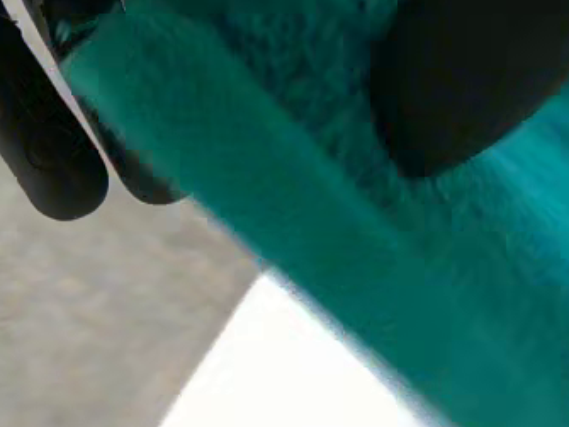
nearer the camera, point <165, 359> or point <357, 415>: Point <357, 415>
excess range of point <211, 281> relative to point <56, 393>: 106mm
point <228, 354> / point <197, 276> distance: 102mm
